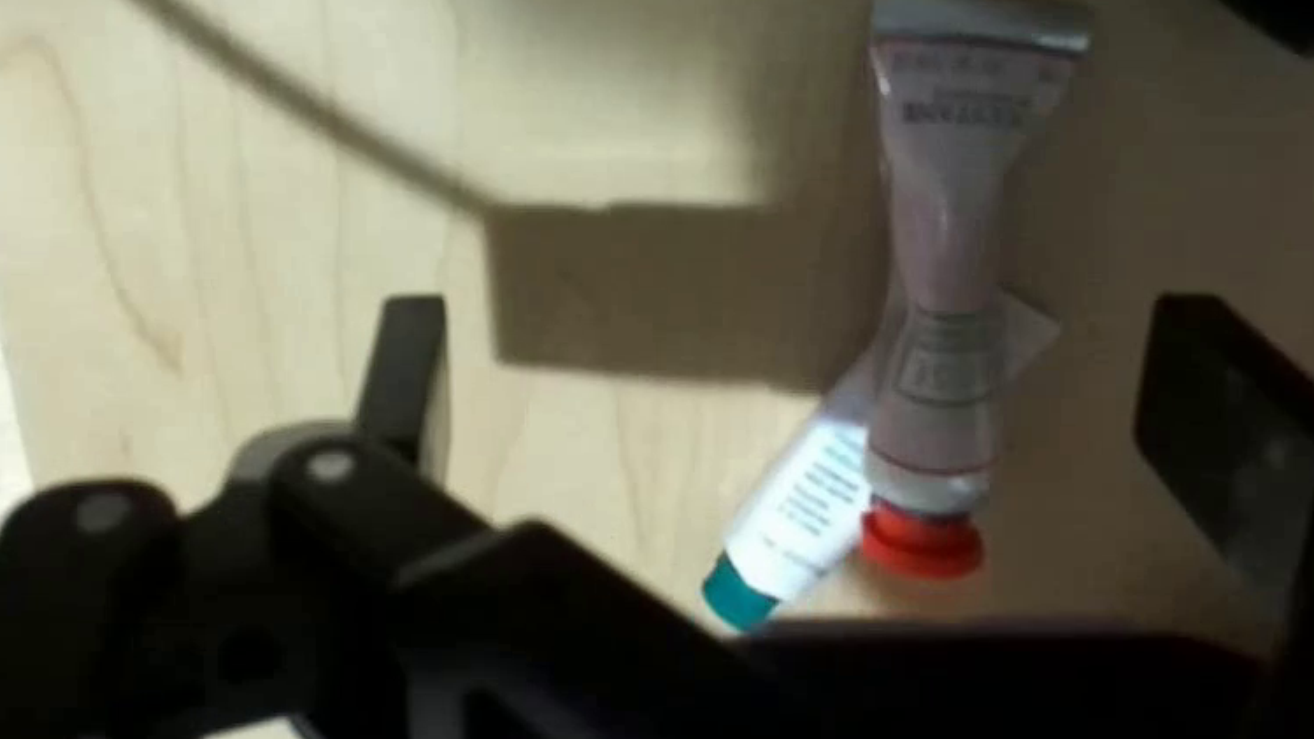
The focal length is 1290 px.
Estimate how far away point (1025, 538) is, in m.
0.213
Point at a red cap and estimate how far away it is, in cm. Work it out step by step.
Pixel: (925, 546)
Edge pixels: (864, 533), (982, 553)
Size in the image = √((982 - 864)² + (553 - 533)²) = 120 px
Physical size ≈ 1.6 cm
Depth = focal length × physical size / size in the image = 1290 × 1.6 / 120 = 17.2 cm
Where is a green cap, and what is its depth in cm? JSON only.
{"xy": [737, 604], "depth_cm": 20.5}
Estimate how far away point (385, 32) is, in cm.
17.5
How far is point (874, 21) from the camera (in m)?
0.170
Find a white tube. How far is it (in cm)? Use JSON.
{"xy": [979, 55], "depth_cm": 16.7}
